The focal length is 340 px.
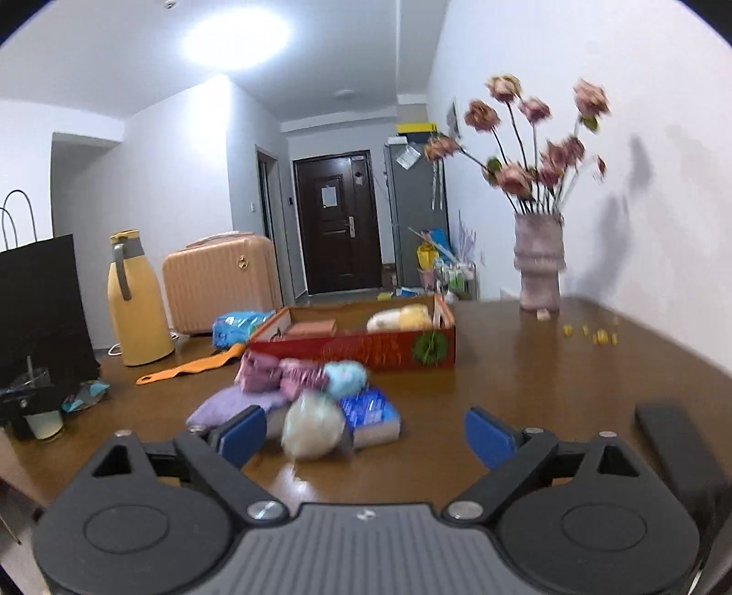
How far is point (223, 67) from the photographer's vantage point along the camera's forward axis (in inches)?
88.54

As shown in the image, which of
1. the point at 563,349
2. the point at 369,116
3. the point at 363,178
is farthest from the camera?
the point at 363,178

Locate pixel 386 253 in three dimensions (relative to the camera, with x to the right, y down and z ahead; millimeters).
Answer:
(278, -1153, 4992)

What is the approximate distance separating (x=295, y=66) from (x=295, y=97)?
2.761ft

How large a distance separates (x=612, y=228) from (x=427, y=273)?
2.291 metres

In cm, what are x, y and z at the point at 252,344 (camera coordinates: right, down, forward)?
(-18.4, 2.3, 52.4)

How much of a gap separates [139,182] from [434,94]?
3.115 metres

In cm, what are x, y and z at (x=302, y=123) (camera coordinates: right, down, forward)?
(-94.5, -300.6, 422.9)

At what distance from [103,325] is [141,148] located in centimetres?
208.2

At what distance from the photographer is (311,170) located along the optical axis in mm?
4697

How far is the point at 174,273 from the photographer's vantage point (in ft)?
2.593

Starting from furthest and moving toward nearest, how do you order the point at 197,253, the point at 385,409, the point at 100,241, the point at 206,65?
the point at 100,241 → the point at 206,65 → the point at 197,253 → the point at 385,409

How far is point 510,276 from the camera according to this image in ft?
5.189

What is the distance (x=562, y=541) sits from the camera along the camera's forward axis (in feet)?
0.139

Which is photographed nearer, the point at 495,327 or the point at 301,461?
the point at 301,461

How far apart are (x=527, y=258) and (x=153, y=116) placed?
148.31 inches

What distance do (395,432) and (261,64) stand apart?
3513 millimetres

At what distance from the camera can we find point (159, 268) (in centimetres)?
295.1

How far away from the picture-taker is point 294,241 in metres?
4.793

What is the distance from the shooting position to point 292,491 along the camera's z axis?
0.950 feet

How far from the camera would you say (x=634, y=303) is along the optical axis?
24.28 inches

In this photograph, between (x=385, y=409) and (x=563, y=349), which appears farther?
(x=563, y=349)

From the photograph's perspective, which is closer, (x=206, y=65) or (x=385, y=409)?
(x=385, y=409)
